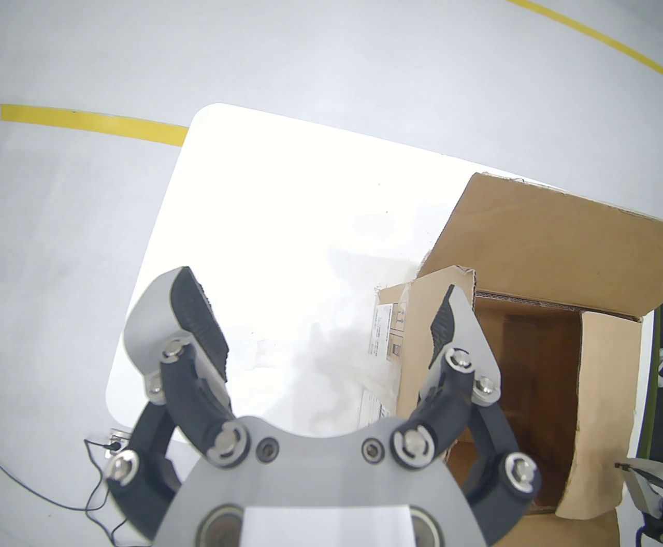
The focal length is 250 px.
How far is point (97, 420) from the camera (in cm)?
90.0
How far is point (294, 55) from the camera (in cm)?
116.4
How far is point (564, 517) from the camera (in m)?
0.234
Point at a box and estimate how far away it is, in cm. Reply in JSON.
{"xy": [560, 276], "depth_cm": 23.6}
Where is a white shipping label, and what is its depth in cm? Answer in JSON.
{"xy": [383, 310], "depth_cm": 36.8}
